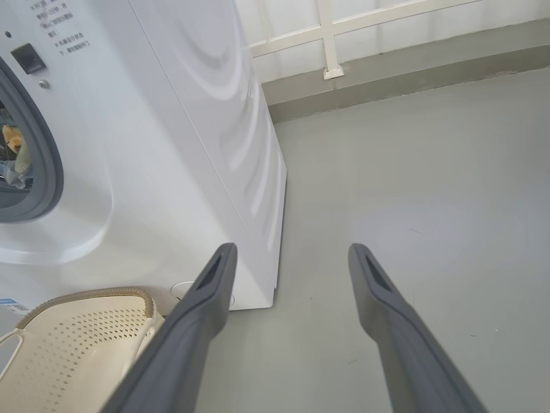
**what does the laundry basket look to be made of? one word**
plastic

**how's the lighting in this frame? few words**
bright, looks like daylight

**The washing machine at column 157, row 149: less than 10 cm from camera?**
no

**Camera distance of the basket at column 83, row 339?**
The camera is 52.5 cm from the basket at column 83, row 339.

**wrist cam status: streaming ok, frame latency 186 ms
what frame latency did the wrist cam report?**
186 ms

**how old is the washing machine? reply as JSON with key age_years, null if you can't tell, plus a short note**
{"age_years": null, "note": "can't tell age from a photo"}

